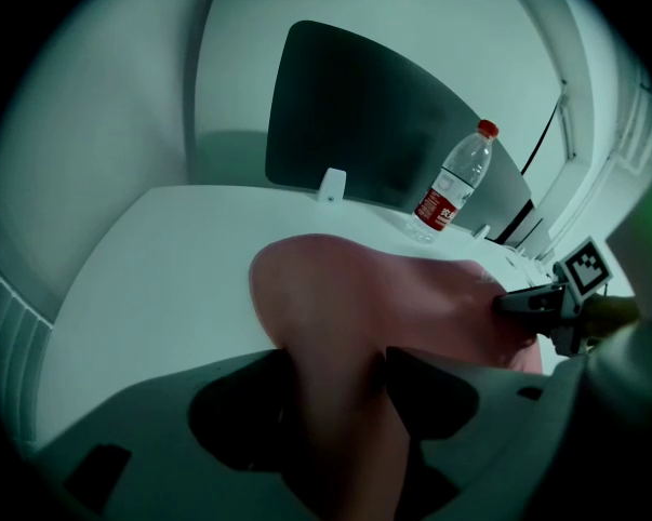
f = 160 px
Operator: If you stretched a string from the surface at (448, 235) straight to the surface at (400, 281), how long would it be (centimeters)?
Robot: 29.8 centimeters
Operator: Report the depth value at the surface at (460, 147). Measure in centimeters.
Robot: 16.7 centimeters
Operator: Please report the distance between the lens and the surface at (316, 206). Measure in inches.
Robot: 10.1 inches
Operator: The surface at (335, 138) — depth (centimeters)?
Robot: 20.5 centimeters
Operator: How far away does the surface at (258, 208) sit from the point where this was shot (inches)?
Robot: 8.7 inches
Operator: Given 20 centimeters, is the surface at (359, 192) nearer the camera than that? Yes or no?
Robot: No
